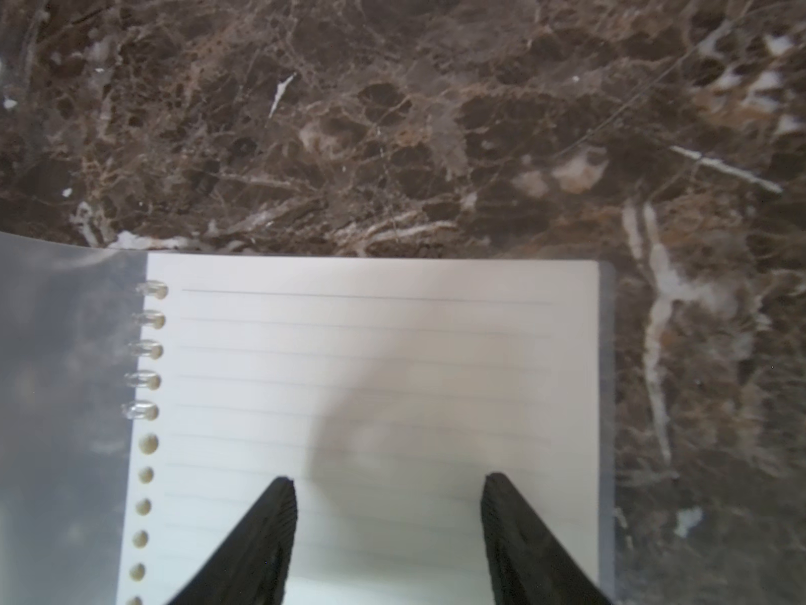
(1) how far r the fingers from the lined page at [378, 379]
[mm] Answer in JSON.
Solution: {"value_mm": 31}
